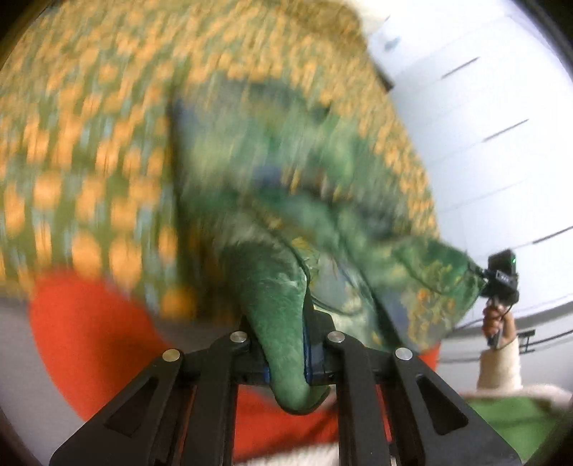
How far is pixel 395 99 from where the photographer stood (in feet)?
5.881

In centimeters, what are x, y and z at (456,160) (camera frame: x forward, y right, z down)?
(126.9, 135.9, -60.3)

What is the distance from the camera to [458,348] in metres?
1.064

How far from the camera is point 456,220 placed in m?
1.268

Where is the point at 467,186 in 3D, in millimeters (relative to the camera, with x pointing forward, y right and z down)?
(1190, 1366, -373)

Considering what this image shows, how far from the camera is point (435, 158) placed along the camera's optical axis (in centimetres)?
144.9

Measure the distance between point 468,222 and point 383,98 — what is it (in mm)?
1049

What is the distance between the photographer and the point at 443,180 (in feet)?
4.515

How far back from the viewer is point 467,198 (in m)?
1.197

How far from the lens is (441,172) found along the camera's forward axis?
1397mm

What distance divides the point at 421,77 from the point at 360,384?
2.602m

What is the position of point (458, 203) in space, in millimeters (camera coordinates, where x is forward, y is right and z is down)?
(1261, 1299, -248)

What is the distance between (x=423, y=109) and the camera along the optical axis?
59.93 inches

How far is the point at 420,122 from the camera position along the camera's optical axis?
1556mm
